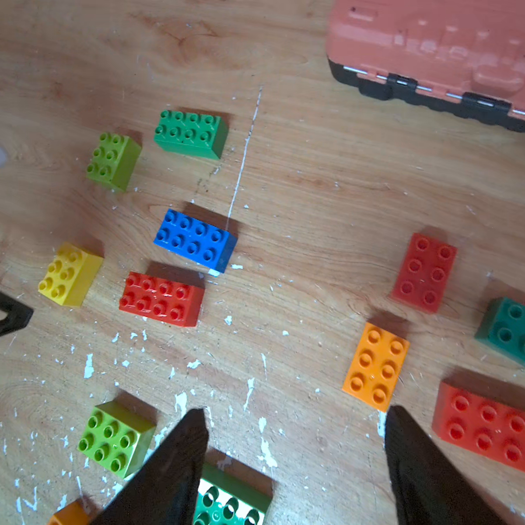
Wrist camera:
I need to know which is nearer the camera, the yellow brick @ 71,272 or the orange brick @ 383,348.
Answer:
The orange brick
What gripper opening do I need for the orange brick @ 383,348? Report lengths in centimeters. No need to be exact.
Answer:
3 centimetres
the yellow brick @ 71,272 how wide
Report lengths in centimeters. No need to be exact.
Answer:
4 centimetres
